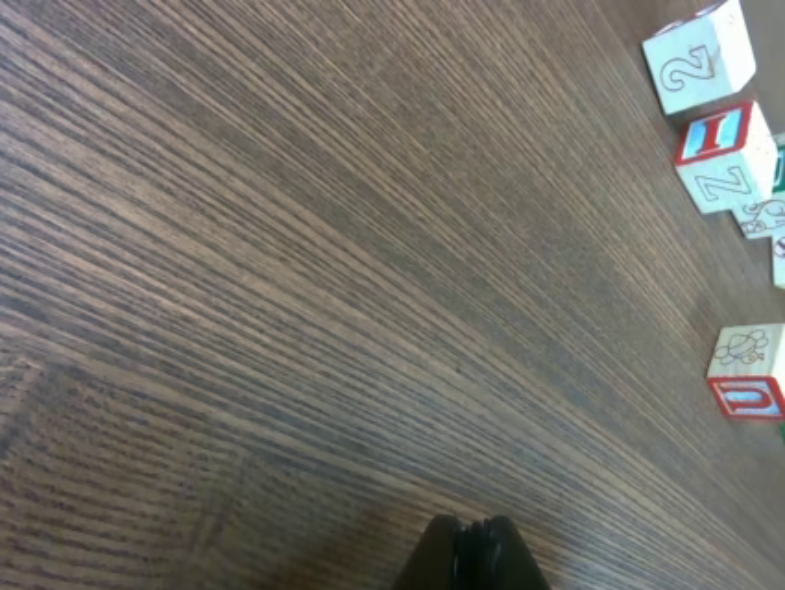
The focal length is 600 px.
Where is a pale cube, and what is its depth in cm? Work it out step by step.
Pixel: (697, 52)
Edges: (651, 73), (749, 40)
Size in the image = √((749 − 651)² + (73 − 40)²) = 103 px
Physical size ≈ 3.9 cm
Distance = focal length × physical size / size in the image = 600 × 3.9 / 103 = 22.7 cm
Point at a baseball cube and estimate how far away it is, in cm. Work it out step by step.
Pixel: (756, 368)
Edges: (756, 326), (756, 418)
Size in the image = 418 − 326 = 92 px
Physical size ≈ 4.0 cm
Distance = focal length × physical size / size in the image = 600 × 4.0 / 92 = 26.1 cm
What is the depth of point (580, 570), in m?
0.19
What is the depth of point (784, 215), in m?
0.28
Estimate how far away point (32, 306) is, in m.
0.09
